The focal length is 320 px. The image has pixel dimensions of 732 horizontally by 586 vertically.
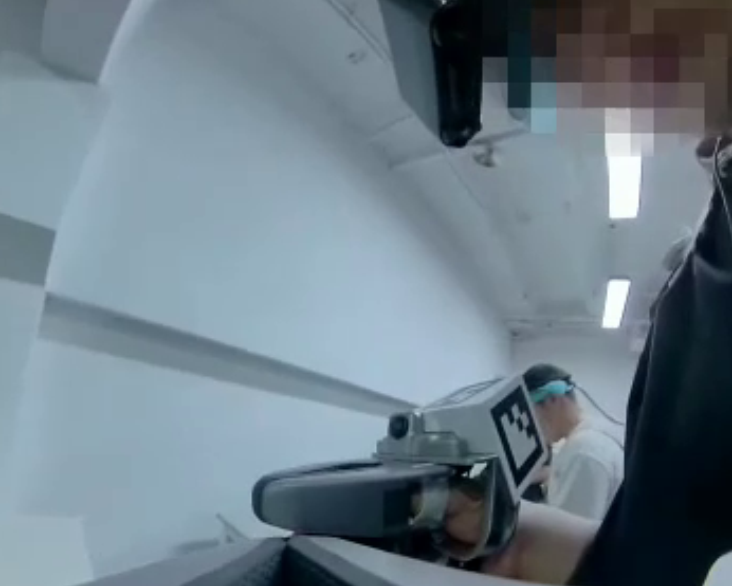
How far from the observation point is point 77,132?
609mm

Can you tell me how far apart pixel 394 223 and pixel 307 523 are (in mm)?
2015

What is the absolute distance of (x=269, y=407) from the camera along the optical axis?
1.263 metres

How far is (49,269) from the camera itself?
62.0cm

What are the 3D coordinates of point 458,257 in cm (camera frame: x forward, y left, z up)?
(283.8, -77.6, 31.5)

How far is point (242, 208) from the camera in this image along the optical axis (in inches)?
46.73

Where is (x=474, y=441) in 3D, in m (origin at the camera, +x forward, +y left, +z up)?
(0.174, -0.067, -0.082)

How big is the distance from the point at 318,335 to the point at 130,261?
2.825 ft

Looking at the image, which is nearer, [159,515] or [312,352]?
[159,515]

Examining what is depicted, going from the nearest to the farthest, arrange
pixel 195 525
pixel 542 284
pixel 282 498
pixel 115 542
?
pixel 282 498 → pixel 115 542 → pixel 195 525 → pixel 542 284

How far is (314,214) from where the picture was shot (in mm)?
1503

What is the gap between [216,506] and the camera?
988 mm

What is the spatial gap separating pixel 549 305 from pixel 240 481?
3456 mm

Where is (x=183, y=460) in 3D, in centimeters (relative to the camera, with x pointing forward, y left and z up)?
(91.3, 65.5, -59.2)

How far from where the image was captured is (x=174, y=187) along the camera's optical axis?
3.190 feet

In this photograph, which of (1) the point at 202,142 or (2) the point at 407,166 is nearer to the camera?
(1) the point at 202,142

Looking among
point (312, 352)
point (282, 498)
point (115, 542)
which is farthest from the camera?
point (312, 352)

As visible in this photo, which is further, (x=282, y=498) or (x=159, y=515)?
(x=159, y=515)

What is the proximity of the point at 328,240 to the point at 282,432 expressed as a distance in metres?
0.938

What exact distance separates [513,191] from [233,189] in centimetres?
176.8

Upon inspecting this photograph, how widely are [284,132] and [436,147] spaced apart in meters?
0.922

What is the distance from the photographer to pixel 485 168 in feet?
6.674

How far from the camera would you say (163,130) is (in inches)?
37.64
